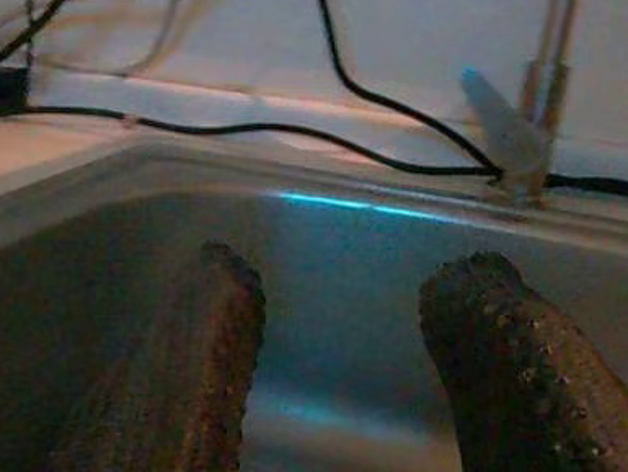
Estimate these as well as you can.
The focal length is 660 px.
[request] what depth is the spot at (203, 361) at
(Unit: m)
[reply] Approximately 0.070 m
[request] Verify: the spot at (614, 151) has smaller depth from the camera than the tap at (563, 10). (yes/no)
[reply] No
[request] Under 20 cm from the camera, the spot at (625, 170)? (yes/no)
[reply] No
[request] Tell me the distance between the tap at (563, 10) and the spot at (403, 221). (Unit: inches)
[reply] Approximately 6.3 in
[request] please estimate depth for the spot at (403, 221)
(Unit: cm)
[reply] Approximately 41.0 cm
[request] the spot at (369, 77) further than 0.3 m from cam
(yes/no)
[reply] Yes
